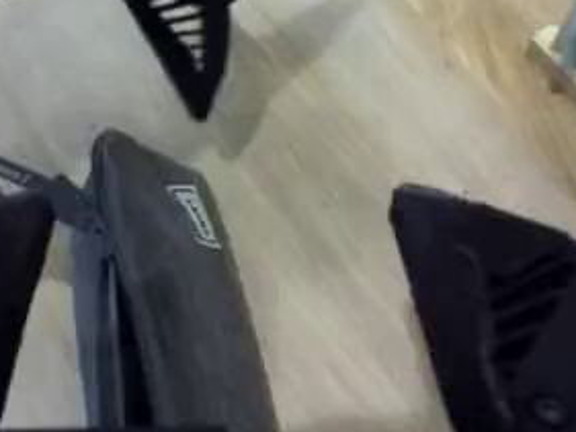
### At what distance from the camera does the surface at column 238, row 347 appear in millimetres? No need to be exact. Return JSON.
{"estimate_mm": 364}

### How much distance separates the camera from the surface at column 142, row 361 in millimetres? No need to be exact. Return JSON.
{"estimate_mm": 308}

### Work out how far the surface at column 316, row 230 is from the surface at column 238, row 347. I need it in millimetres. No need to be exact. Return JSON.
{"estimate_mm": 84}

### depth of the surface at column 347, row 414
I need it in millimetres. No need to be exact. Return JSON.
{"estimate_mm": 389}

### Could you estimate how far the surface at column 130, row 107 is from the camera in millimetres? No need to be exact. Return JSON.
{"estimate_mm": 438}

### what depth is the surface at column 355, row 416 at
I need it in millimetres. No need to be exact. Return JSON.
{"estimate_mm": 389}

